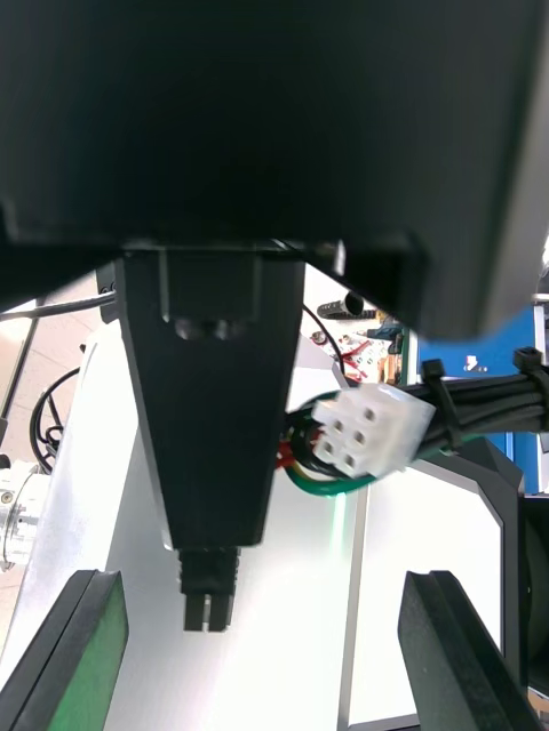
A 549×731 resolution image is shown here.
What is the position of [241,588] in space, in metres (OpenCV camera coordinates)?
(-0.012, 0.103, 0.208)

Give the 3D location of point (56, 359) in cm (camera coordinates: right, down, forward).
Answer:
(-121.3, -4.4, 256.8)

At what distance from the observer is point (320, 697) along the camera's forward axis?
205 mm

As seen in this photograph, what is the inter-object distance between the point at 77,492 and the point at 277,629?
0.118 metres

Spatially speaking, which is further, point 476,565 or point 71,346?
point 71,346

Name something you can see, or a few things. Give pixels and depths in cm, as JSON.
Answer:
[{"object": "white multi-pin connector", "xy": [373, 439], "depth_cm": 7.5}]

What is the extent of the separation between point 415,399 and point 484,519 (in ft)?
0.719

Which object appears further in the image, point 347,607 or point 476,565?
point 476,565

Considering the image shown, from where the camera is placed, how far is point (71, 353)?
260.7 cm

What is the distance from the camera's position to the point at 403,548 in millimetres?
241

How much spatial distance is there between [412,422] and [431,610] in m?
0.046

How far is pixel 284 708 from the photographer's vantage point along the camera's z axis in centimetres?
19.8

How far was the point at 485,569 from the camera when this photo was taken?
251 millimetres

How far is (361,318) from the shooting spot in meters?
3.160

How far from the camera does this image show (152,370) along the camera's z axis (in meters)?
0.078

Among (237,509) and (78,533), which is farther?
(78,533)

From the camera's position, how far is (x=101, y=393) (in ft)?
0.794

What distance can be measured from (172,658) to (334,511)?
0.099m
